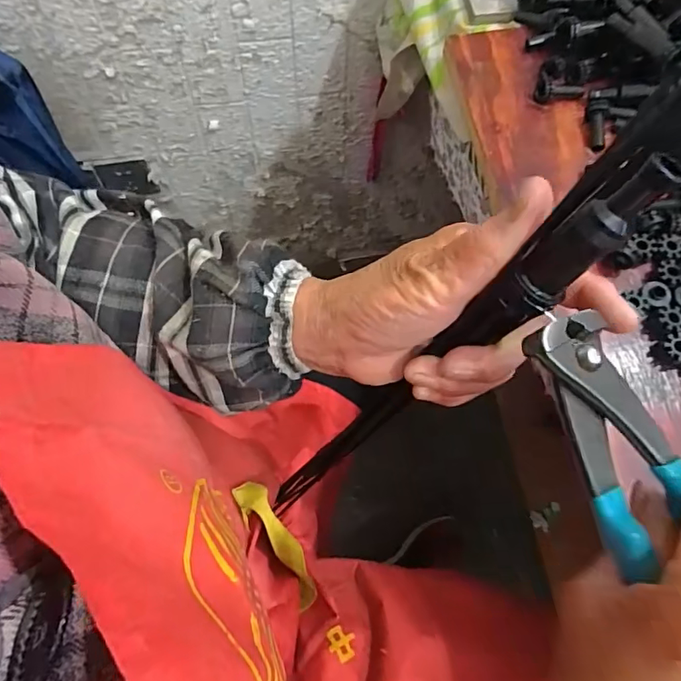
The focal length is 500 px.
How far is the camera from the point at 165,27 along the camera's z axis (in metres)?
0.632

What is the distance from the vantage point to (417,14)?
1.732 ft

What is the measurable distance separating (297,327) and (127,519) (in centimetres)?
11.9

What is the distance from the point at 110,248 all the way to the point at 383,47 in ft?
1.828

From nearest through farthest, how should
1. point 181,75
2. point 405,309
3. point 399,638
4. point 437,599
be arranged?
1. point 405,309
2. point 399,638
3. point 437,599
4. point 181,75

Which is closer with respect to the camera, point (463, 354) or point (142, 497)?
point (142, 497)

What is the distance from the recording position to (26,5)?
1.907ft

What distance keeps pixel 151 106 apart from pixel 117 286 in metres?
0.599

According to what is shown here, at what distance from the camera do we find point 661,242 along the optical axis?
0.358 metres

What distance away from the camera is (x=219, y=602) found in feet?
0.625

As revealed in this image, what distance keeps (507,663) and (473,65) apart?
0.506 m

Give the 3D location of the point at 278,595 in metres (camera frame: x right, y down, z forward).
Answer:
(-0.042, 0.168, 0.331)

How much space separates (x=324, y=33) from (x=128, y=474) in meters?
0.671

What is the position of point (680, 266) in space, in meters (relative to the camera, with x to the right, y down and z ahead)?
(0.229, -0.050, 0.351)

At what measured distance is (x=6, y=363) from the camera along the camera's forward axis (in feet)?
0.537

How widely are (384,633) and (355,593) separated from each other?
0.048m

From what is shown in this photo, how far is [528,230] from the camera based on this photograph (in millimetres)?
190

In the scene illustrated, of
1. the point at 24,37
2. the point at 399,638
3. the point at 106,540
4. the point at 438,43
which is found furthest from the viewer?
the point at 24,37

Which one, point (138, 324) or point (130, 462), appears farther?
point (138, 324)

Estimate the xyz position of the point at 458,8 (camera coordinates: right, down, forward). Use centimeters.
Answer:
(11.3, -32.1, 49.2)

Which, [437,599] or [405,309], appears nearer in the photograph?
[405,309]

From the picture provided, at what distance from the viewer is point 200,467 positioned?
0.828 ft

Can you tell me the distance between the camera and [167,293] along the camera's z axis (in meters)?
0.259
